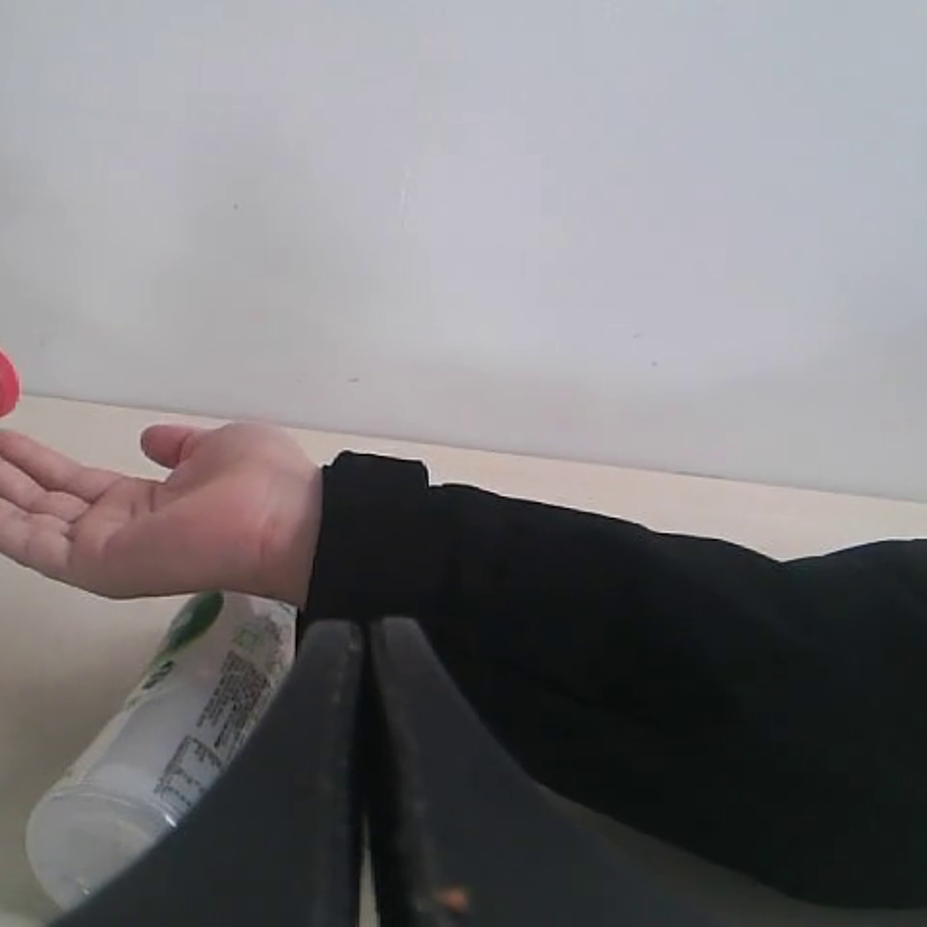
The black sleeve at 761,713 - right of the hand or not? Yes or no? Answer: yes
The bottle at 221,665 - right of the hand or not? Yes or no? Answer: no
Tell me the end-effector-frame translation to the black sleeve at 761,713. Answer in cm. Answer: 12.2 cm right, then 10.7 cm down, then 13.6 cm forward
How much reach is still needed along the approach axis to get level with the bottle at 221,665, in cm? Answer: about 21.2 cm
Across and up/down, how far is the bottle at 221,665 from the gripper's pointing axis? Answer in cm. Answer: 5.0 cm left, then 14.2 cm down
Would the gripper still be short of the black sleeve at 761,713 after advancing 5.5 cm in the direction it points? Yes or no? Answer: yes
